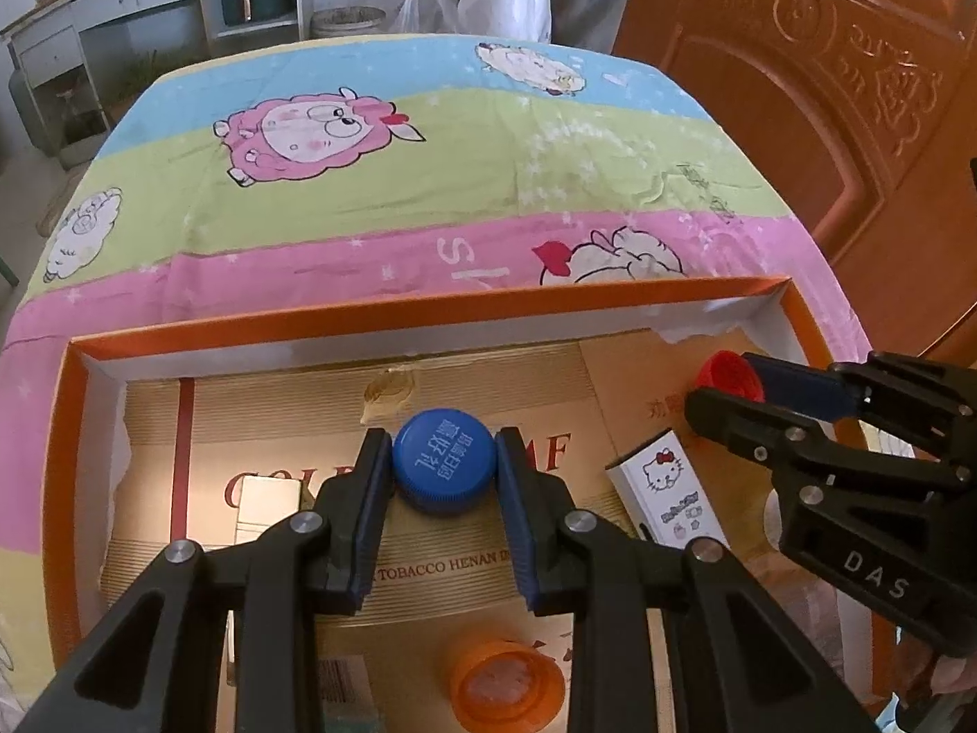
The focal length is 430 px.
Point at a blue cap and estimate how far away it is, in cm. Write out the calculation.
Location: (443, 454)
Endpoints: (444, 408), (444, 514)
Size in the image = 514 - 408 = 106 px
Actual size ≈ 3.0 cm
Depth = focal length × actual size / size in the image = 430 × 3.0 / 106 = 12.2 cm
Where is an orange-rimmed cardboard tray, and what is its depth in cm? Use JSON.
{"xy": [162, 414], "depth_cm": 12.6}
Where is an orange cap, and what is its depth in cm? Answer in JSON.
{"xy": [504, 686], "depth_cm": 8.9}
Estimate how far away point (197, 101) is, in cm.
25.2
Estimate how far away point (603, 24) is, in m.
1.01
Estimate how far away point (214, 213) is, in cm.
18.5
